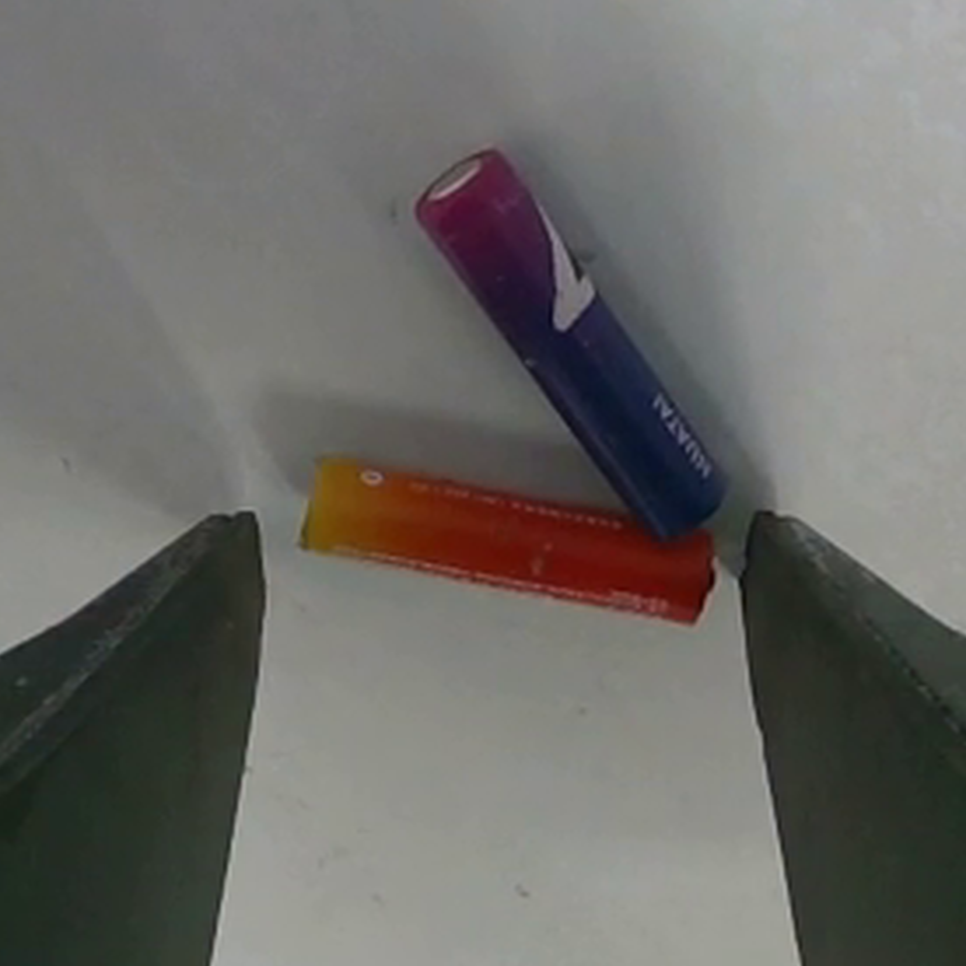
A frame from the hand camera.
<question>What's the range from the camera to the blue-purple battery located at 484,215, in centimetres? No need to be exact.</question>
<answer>Maybe 13 cm.</answer>
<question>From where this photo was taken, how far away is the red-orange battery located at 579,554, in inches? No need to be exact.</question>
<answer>Around 6 in.</answer>
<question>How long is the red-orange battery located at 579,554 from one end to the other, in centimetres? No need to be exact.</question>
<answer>Looks like 4 cm.</answer>
